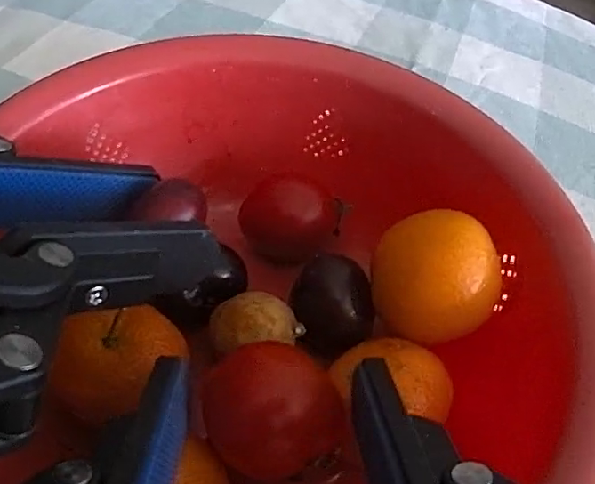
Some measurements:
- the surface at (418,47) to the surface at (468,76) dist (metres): 0.035
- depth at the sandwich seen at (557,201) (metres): Sandwich not visible.
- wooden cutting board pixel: No wooden cutting board in this image.
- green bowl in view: No.
